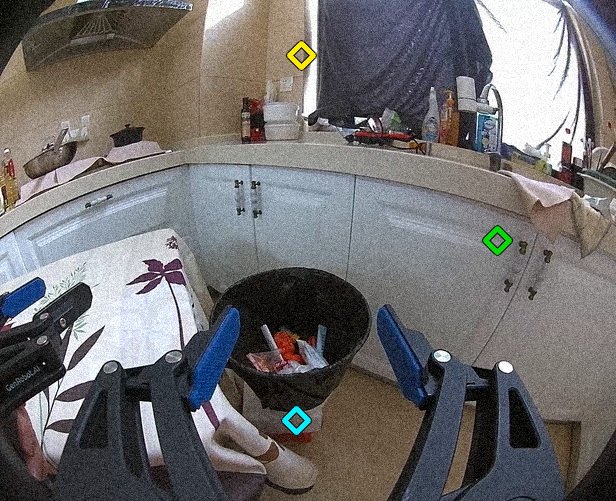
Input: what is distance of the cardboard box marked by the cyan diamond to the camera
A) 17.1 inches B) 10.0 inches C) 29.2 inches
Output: A
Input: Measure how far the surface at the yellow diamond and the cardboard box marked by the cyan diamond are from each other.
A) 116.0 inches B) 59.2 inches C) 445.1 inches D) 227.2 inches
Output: B
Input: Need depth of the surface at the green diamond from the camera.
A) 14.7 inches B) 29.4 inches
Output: A
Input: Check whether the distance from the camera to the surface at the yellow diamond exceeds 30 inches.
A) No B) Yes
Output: B
